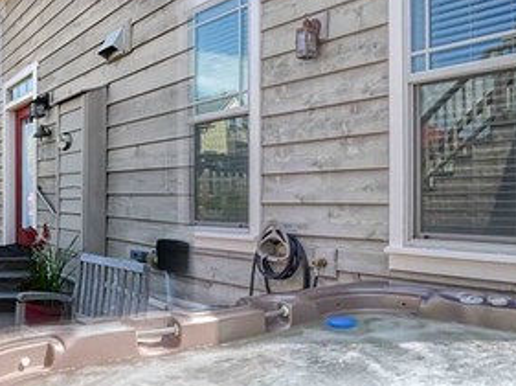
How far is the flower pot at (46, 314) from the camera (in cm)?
480.5
